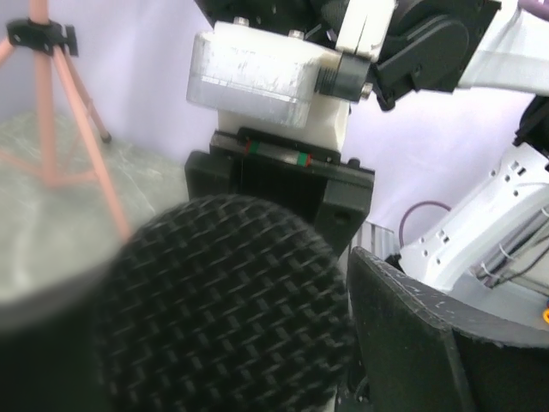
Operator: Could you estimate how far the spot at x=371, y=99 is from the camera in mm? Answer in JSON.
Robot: {"result_mm": 645}
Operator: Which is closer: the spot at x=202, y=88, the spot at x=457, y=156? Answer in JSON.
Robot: {"result": "spot at x=202, y=88"}
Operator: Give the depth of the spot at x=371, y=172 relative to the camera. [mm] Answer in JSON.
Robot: {"result_mm": 172}
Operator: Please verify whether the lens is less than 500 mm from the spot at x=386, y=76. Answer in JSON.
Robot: {"result": true}
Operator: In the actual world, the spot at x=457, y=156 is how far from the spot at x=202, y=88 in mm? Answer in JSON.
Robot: {"result_mm": 651}
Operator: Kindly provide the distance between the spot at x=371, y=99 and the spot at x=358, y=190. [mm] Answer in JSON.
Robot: {"result_mm": 529}
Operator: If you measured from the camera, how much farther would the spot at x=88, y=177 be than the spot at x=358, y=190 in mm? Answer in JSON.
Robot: {"result_mm": 310}
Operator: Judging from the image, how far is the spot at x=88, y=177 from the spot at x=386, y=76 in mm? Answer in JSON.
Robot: {"result_mm": 403}
